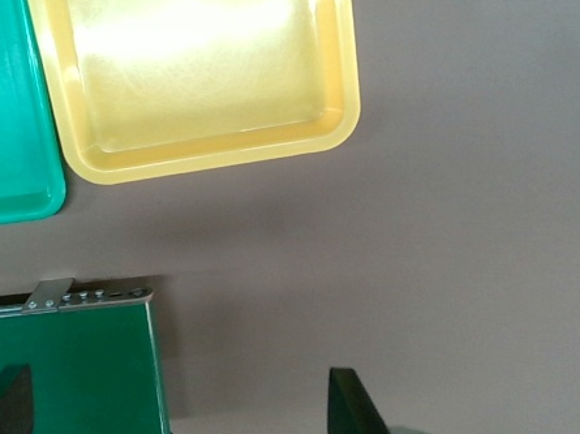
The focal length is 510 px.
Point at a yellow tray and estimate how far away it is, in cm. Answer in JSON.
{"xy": [190, 1], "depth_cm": 44.3}
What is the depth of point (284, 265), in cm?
50.5
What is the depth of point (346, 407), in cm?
12.6
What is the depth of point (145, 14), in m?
0.444
